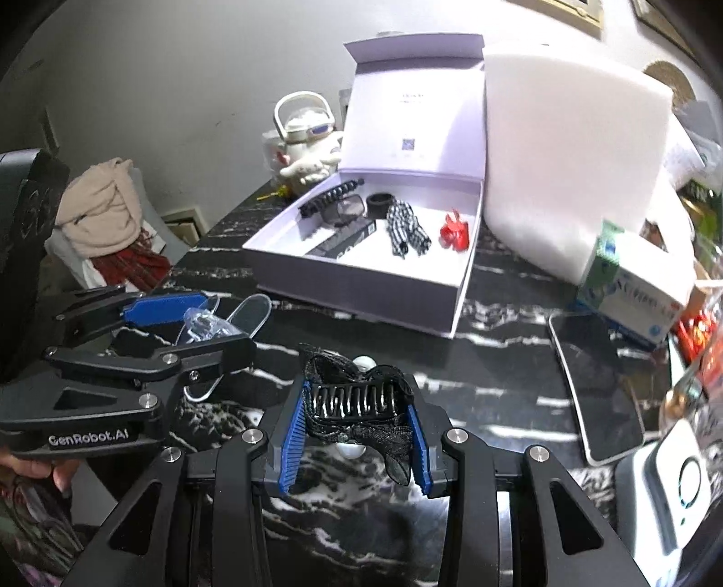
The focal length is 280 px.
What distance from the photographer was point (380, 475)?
156mm

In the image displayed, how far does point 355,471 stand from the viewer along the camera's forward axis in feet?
0.525

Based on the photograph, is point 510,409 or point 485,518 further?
point 510,409

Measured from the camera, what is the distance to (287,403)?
0.303ft

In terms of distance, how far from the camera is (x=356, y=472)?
0.523 feet

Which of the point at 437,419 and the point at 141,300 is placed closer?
the point at 437,419

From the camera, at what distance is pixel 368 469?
160 mm

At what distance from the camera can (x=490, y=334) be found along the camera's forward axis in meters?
0.227

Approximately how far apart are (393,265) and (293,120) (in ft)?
0.968

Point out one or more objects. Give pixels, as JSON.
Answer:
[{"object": "tablet", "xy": [597, 384]}]

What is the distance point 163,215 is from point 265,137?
33.41 inches

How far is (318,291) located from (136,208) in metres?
0.904

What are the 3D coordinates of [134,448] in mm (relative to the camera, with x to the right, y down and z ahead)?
(-76, 51, 60)

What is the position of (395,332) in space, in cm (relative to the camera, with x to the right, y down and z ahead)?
(3.0, 3.4, 24.4)

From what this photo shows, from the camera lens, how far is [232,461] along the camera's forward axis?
6.1 centimetres

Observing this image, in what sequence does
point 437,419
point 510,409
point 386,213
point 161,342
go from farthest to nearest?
1. point 386,213
2. point 161,342
3. point 510,409
4. point 437,419

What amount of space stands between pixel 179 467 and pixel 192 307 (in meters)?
0.130

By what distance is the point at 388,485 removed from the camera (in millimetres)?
150
